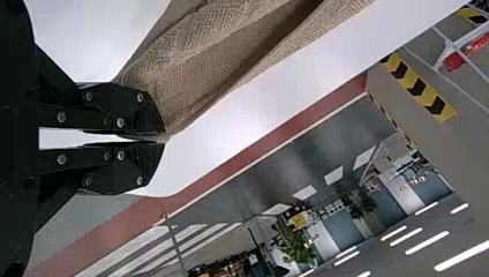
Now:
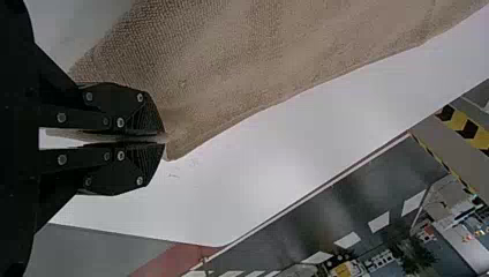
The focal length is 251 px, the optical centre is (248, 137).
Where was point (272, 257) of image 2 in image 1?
[234, 211]
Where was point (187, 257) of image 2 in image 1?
[149, 214]
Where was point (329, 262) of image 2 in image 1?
[287, 213]
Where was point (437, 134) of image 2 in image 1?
[390, 92]
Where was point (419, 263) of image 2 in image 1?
[364, 210]
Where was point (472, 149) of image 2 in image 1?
[418, 106]
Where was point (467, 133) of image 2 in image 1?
[416, 90]
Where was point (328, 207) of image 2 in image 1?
[286, 163]
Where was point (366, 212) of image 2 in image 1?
[322, 168]
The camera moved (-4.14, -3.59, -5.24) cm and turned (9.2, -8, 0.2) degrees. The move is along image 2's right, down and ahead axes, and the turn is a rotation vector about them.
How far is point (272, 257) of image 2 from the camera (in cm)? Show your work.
Match in image 1: (234, 211)
Lens distortion: small
Without the rotation = (234, 211) rotated by (-9.2, 8, -0.2) degrees = (270, 258)
Disparity in x = 270 - 272 = -2 px, too small to triangulate
Depth ≈ 463.0 cm
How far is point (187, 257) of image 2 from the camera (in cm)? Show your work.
Match in image 1: (149, 214)
Lens distortion: small
Without the rotation = (149, 214) rotated by (-9.2, 8, -0.2) degrees = (183, 256)
Disparity in x = 183 - 187 = -4 px, too small to triangulate
Depth ≈ 290.1 cm
